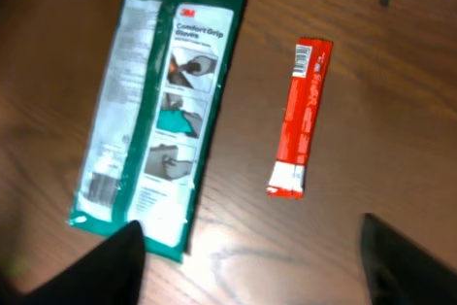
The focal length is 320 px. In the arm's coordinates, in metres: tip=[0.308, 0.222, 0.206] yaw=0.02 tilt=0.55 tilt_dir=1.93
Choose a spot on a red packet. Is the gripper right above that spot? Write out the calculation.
Red packet: at (285, 185)
Spot straight below the gripper: (291, 184)
Error right in the picture ≈ -0.006 m
Error up in the picture ≈ -0.001 m
Picture right, in the arm's axes = (cos(yaw), sin(yaw)) = (cos(0.02), sin(0.02)) = (1.000, 0.020)
Picture up, in the arm's axes = (-sin(yaw), cos(yaw)) = (-0.020, 1.000)
Move = error right × picture right + error up × picture up = -0.006 × (1.000, 0.020) + (-0.001) × (-0.020, 1.000) = (-0.006, -0.001) m
Target = tip + move = (0.308, 0.222) + (-0.006, -0.001) = (0.302, 0.221) m
Distance to move = √((-0.006)² + (-0.001)²) = 0.006 m
Lined up (within 0.02 m)? 0.006 < 0.02, so yes
